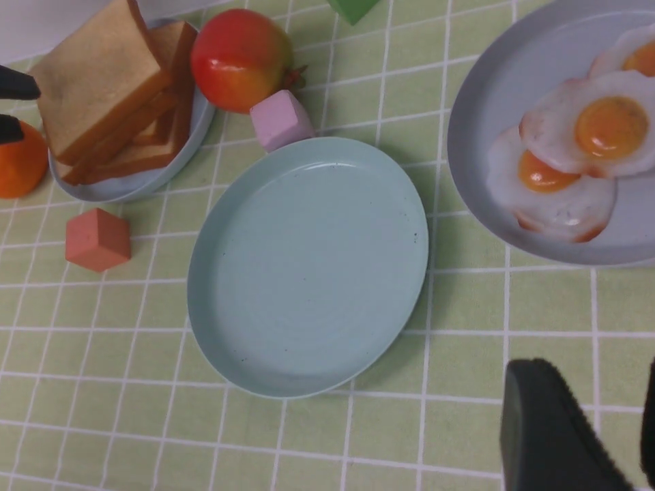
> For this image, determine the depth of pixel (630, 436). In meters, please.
0.316m.
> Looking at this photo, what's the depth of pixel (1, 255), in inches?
24.6in.
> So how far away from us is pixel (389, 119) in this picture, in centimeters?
46.1cm.
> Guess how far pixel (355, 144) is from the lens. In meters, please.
0.441m.
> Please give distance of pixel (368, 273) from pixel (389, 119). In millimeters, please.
121mm.
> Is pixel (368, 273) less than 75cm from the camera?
Yes.
